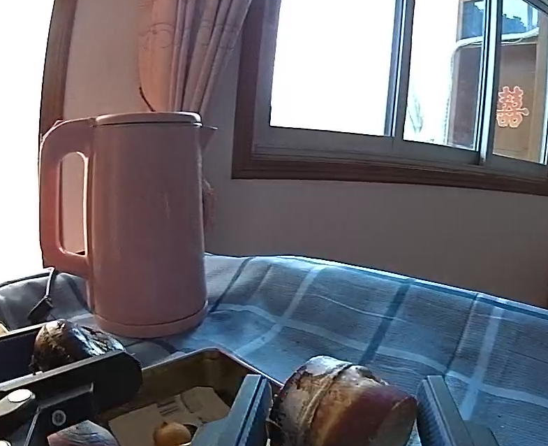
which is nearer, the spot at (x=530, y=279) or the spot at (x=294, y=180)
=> spot at (x=294, y=180)
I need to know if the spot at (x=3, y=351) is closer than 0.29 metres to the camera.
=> Yep.
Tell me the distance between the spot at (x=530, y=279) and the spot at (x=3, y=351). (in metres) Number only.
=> 2.29
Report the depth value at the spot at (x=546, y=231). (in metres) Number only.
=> 1.91
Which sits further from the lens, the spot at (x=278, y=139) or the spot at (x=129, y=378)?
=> spot at (x=278, y=139)
